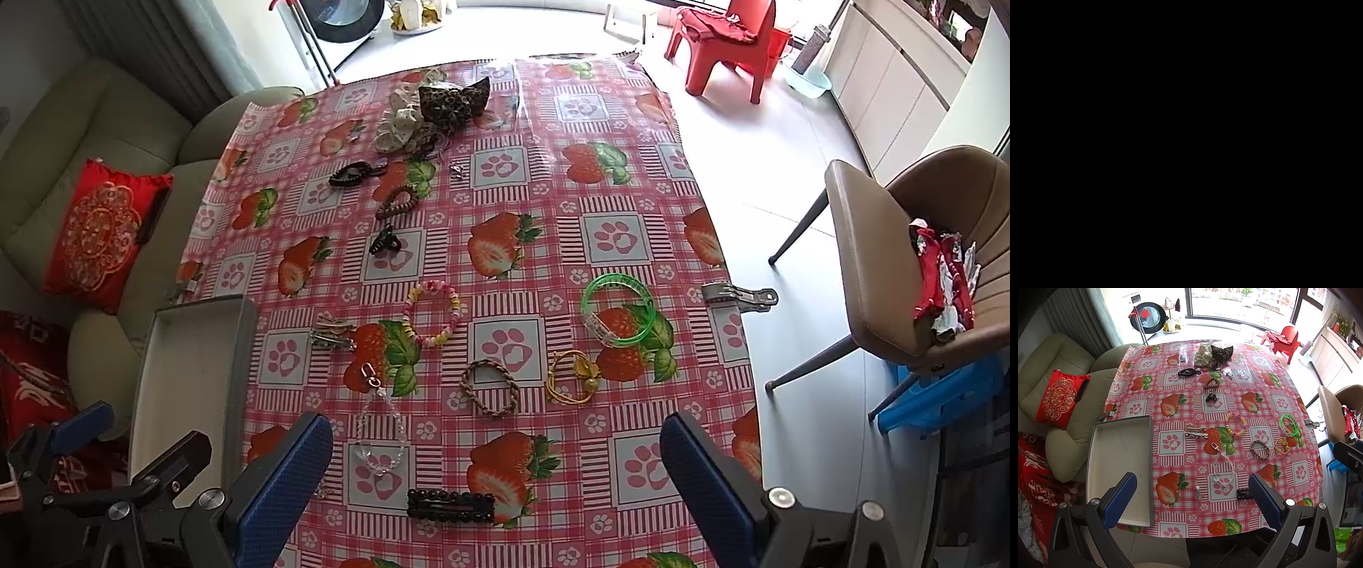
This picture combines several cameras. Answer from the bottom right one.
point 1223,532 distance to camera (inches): 10.0
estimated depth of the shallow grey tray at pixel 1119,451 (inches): 13.6
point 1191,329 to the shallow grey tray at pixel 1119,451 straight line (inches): 91.0
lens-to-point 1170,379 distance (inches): 17.7
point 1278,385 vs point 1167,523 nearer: point 1167,523
